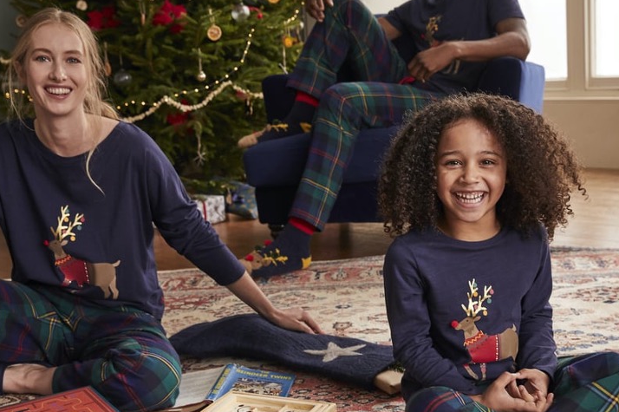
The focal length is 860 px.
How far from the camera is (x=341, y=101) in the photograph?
2850 mm

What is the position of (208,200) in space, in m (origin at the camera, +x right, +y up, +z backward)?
(-0.47, 0.02, -3.98)

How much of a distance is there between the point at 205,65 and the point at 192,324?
212 cm

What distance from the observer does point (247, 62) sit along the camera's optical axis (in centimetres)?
434

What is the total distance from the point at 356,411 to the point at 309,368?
0.23 metres

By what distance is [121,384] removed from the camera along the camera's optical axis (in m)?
1.62

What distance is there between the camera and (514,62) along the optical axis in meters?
2.72

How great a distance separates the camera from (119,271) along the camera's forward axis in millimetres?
1775

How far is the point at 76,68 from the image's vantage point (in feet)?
5.73

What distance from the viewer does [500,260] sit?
1412 millimetres

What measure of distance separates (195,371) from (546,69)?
12.7 feet

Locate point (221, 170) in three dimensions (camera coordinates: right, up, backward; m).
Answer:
(-0.46, 0.19, -4.50)

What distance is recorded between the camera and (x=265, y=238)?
3.56m

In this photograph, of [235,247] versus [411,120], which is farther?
[235,247]

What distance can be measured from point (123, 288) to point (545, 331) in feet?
2.80

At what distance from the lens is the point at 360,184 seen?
2.99m

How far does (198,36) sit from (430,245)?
2.82 metres

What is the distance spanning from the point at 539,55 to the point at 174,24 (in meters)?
2.34

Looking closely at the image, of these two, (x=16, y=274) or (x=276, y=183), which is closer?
(x=16, y=274)

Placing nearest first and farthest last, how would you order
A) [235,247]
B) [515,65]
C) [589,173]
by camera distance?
[515,65] < [235,247] < [589,173]

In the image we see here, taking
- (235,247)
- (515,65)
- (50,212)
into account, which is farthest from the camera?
(235,247)

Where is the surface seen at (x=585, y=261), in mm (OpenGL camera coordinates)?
(870, -175, -2695)

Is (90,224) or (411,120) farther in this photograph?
(90,224)
